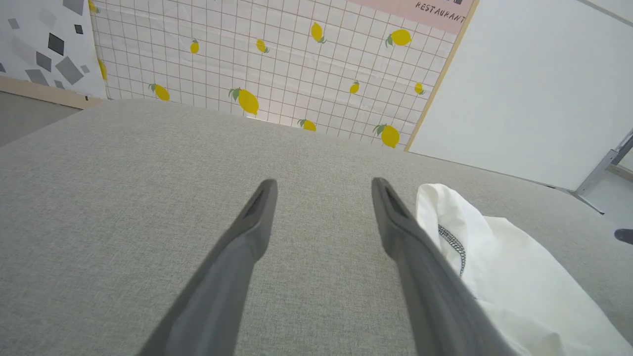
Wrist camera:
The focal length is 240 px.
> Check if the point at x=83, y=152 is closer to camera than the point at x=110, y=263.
No.
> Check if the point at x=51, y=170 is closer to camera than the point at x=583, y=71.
Yes.
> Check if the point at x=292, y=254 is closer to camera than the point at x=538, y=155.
Yes.
